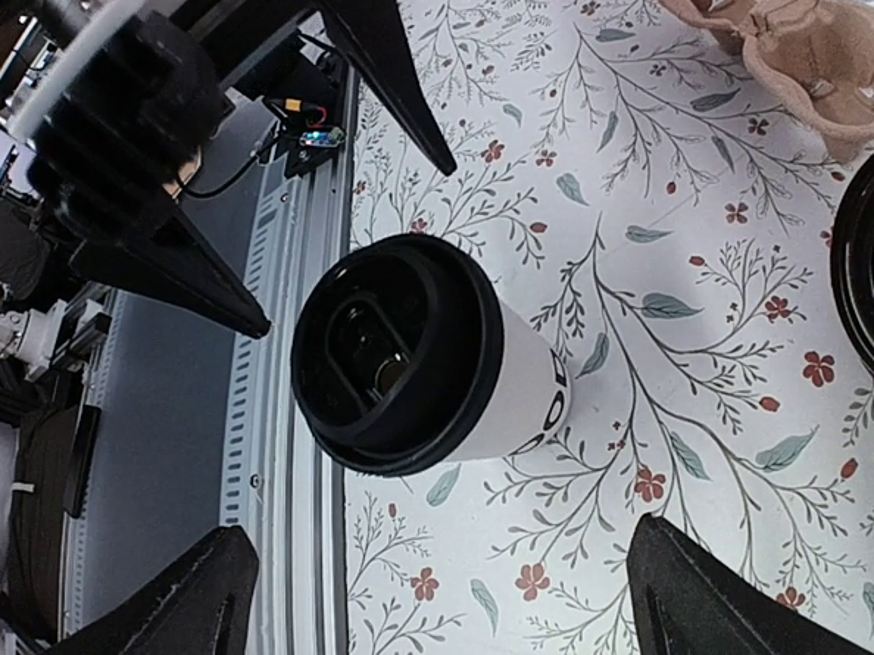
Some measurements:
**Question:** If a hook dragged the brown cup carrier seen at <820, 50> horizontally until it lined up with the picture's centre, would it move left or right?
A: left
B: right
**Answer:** A

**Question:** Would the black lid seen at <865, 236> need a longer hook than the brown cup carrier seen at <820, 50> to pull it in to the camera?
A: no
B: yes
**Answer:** A

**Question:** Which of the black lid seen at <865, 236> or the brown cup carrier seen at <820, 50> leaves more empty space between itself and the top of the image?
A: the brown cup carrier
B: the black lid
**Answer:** B

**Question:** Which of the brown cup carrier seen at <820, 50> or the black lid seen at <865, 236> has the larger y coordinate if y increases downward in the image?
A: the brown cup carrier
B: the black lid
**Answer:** B

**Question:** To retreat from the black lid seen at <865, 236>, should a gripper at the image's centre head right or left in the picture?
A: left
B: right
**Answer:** A

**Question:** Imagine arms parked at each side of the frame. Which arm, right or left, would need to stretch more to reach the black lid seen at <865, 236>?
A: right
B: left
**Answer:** B

